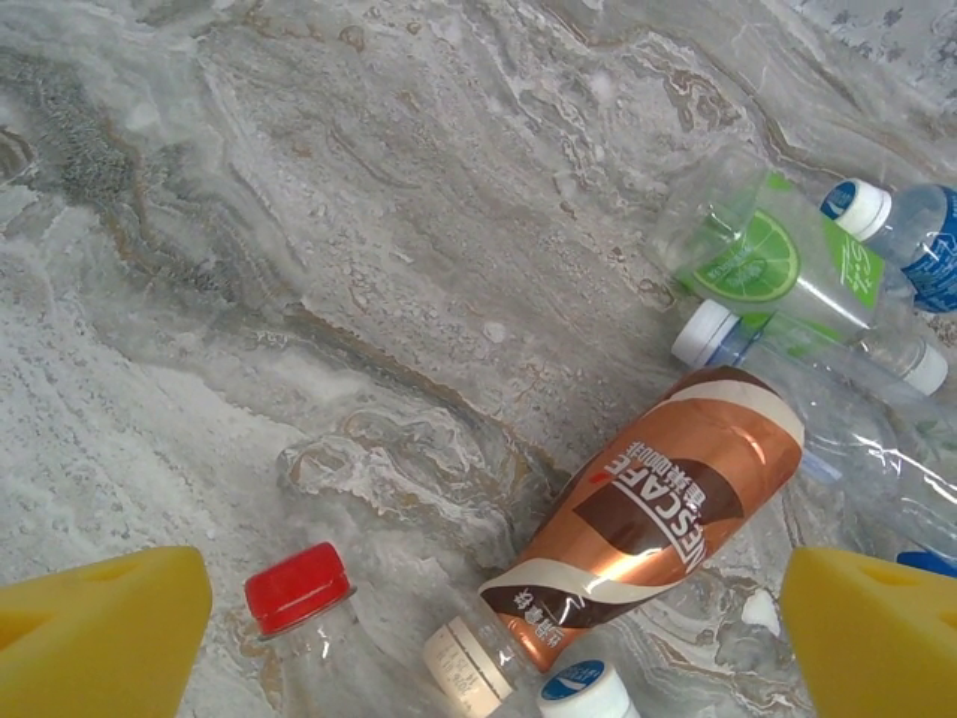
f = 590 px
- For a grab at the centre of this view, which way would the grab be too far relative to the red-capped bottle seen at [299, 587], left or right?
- right
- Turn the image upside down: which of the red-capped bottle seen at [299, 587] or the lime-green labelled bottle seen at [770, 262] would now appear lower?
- the lime-green labelled bottle
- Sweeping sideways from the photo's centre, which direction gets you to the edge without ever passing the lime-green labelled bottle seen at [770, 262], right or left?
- left
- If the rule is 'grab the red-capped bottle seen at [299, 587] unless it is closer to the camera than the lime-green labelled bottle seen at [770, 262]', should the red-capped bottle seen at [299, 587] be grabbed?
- no
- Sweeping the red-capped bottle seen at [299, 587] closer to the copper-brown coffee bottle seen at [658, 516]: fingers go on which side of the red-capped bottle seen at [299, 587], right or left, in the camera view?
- left
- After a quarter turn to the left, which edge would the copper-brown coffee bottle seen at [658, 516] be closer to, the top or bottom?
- top
